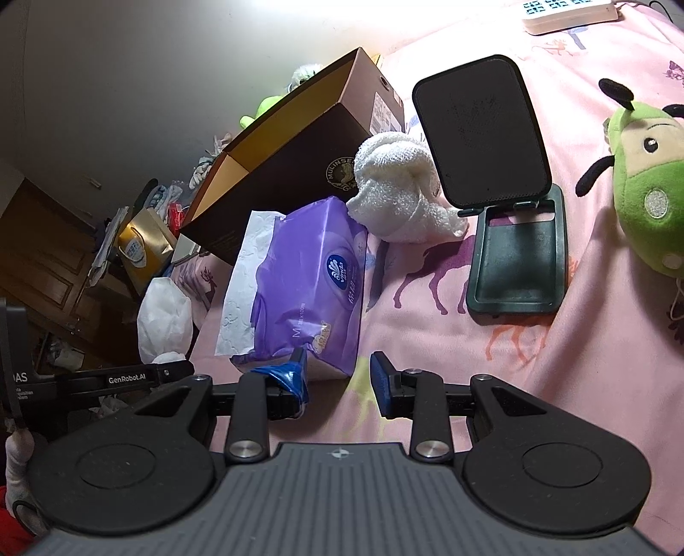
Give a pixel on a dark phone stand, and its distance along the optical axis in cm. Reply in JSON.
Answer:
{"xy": [513, 213], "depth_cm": 21.7}

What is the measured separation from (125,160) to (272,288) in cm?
143.1

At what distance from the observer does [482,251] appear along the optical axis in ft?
0.716

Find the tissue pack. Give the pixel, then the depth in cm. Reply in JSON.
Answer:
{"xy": [308, 282], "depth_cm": 24.1}

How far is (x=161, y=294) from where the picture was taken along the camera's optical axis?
0.302m

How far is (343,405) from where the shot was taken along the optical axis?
0.753 feet

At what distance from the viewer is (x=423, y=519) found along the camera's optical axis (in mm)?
38

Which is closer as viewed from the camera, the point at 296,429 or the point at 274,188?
the point at 296,429

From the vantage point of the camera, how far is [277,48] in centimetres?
63.7

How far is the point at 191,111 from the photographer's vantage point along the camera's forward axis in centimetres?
86.9

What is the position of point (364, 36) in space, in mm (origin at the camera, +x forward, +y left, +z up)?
(569, -51, 542)

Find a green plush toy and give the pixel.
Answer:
(645,183)

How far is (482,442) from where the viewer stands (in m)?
0.055

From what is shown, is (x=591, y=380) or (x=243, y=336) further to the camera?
(x=243, y=336)

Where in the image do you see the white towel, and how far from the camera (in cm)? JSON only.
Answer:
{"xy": [397, 188], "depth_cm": 23.2}

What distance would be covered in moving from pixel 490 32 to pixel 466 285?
0.485 m

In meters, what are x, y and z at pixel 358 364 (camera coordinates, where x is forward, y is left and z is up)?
(0.241, -0.014, -0.067)

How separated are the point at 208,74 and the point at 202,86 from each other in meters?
0.052

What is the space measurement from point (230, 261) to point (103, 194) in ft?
5.502

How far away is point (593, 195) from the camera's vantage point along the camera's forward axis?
17.3 cm

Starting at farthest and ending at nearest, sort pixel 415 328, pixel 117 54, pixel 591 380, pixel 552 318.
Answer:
pixel 117 54 > pixel 415 328 > pixel 552 318 > pixel 591 380
